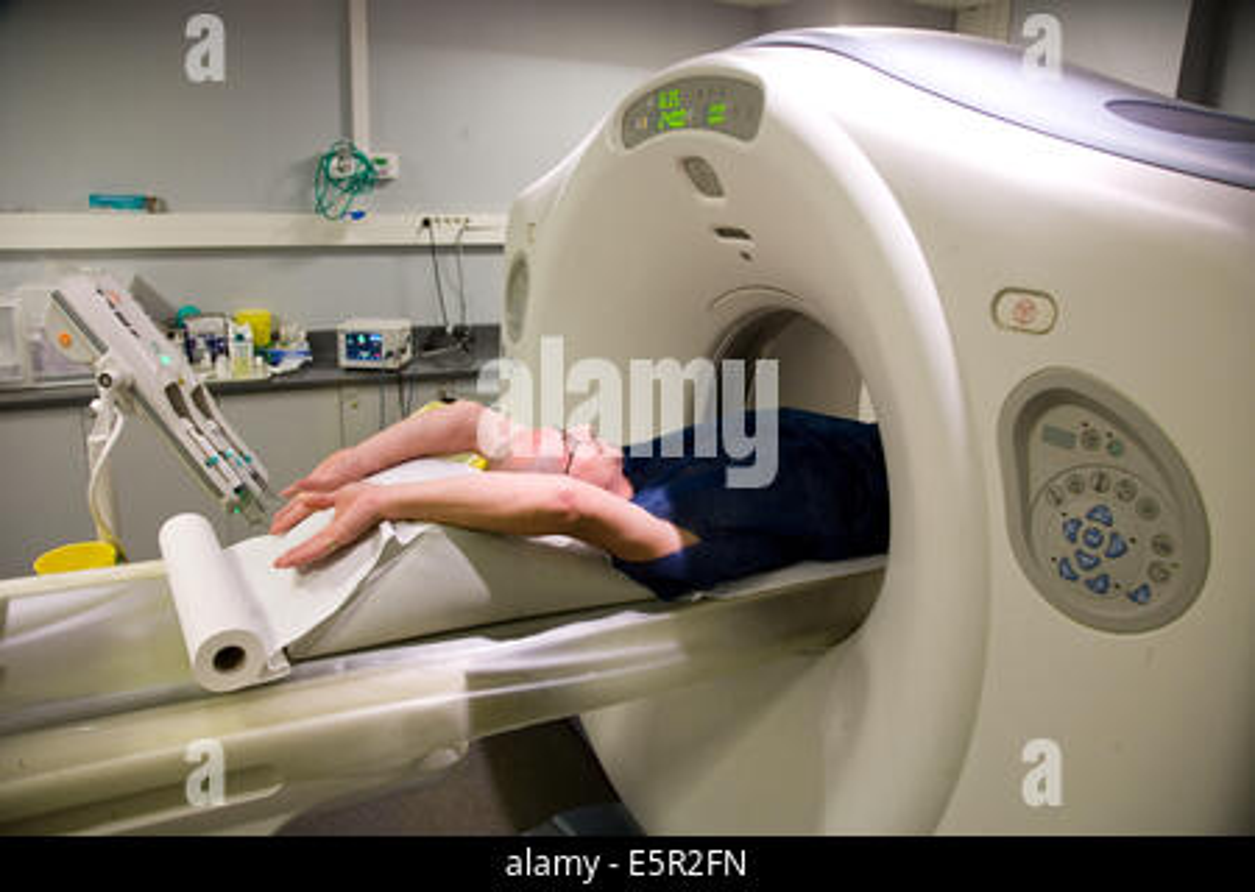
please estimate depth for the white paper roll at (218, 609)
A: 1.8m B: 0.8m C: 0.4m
A
